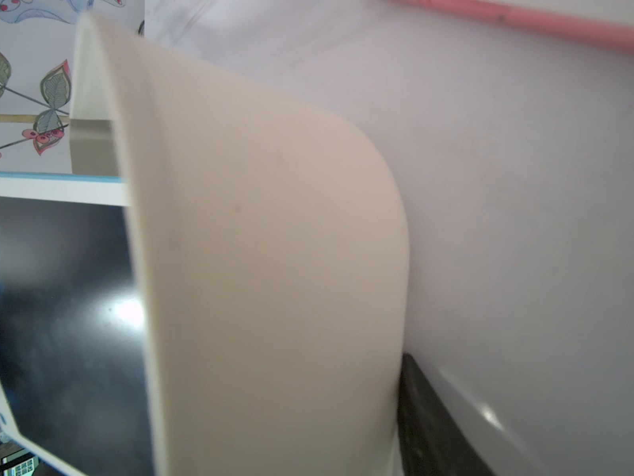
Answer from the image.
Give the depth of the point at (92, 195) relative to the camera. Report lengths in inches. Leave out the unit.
4.5
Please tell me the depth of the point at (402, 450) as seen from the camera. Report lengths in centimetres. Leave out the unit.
7.8
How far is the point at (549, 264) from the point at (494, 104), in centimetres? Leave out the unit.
3.9
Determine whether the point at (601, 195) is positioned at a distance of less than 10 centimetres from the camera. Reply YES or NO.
YES
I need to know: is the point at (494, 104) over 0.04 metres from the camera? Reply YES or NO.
YES
